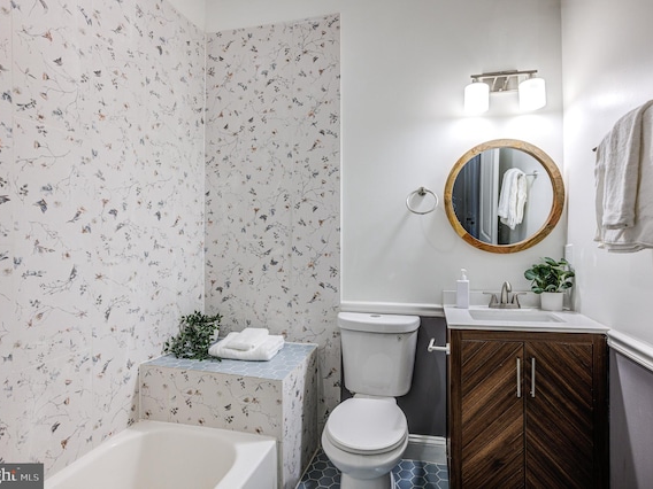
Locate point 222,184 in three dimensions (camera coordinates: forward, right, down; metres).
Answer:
(2.42, -0.68, -0.39)

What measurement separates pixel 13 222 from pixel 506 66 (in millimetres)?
2429

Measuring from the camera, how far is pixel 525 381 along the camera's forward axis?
1565 millimetres

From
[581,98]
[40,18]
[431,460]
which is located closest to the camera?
[40,18]

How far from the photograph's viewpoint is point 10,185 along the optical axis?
4.35 ft

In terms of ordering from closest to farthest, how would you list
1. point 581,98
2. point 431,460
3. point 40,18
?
1. point 40,18
2. point 581,98
3. point 431,460

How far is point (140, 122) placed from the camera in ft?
6.26

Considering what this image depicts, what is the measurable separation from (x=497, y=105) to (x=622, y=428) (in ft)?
5.42

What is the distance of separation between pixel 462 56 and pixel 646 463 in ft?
6.68

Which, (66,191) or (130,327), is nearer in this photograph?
(66,191)

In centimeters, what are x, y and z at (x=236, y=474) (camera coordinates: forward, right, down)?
(149, -36, 92)

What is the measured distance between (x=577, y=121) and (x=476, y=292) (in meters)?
1.01

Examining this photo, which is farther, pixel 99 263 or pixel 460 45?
pixel 460 45

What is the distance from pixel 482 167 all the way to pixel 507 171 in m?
0.14

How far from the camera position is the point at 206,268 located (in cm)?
245

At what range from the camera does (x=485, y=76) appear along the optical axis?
2.02m

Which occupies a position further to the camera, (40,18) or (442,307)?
(442,307)

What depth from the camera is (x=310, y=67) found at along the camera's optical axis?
7.49 feet

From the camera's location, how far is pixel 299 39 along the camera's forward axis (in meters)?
2.30

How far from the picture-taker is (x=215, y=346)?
6.79 ft

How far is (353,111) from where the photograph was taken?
7.39 feet

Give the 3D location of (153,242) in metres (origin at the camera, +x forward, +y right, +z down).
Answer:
(2.00, -0.93, -0.01)

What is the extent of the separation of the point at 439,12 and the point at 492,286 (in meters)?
1.61
